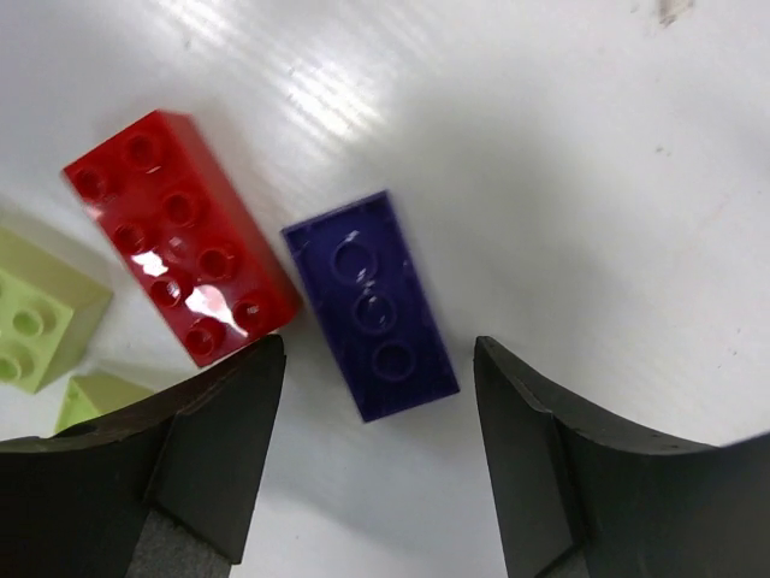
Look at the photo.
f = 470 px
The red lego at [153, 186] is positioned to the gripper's left.
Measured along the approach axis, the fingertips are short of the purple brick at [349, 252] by 0.010 m.
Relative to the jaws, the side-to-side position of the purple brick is 0.007 m left.
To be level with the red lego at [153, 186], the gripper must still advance 0.014 m.
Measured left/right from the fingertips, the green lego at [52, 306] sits 0.088 m left.
